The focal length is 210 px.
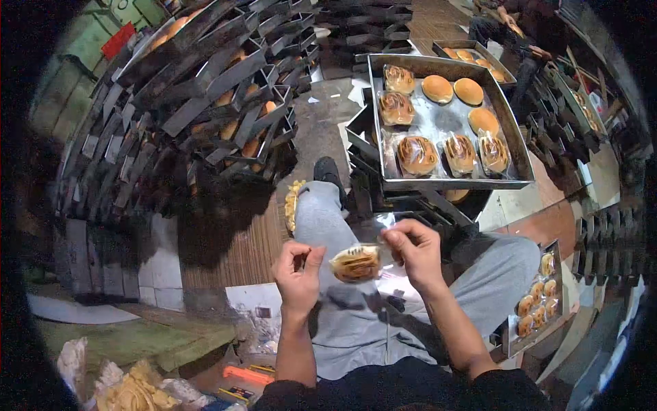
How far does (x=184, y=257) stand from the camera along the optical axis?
104.9 centimetres

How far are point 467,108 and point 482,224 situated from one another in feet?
2.030

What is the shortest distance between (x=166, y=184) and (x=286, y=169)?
88.9 centimetres

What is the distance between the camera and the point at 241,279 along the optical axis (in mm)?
1002

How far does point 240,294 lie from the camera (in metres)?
0.976

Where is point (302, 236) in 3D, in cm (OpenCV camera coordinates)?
(-7.8, 6.7, 46.4)

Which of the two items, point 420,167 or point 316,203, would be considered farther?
point 316,203

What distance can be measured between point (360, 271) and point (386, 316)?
0.230 meters

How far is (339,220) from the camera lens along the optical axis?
499mm

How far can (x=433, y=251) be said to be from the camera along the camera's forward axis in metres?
0.304

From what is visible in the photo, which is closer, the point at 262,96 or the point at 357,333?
the point at 357,333

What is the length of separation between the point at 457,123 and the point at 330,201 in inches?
16.28

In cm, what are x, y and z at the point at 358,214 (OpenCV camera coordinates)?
(10.5, 3.6, 100.9)

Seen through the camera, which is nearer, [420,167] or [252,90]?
[420,167]

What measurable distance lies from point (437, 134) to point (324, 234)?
379mm

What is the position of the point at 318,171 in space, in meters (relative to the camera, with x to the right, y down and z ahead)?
(-0.090, -0.168, 1.004)

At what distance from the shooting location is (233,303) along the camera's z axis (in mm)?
966

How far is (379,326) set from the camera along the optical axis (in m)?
0.447

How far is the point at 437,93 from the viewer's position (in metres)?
0.481

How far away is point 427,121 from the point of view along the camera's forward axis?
0.491 m

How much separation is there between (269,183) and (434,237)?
0.905 m
